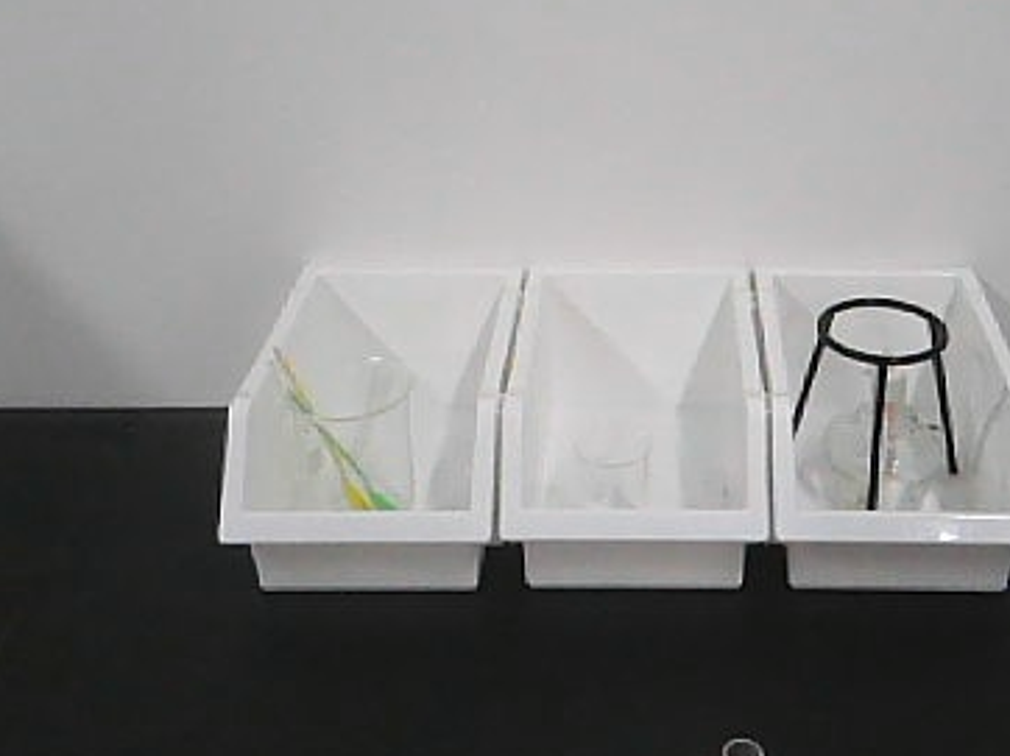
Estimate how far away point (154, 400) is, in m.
1.01
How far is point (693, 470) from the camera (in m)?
0.93
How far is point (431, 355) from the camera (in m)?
0.98
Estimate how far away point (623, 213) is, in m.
0.95
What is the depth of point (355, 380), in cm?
97.4
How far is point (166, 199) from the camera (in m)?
0.95
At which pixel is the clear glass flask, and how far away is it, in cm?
(910, 425), 87.7 cm
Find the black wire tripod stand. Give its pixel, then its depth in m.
(927, 355), 0.972 m
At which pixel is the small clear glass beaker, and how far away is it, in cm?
(615, 456), 93.2 cm
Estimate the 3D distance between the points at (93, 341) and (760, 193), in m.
0.50
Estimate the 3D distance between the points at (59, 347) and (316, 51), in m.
0.31
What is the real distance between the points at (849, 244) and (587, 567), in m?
0.30
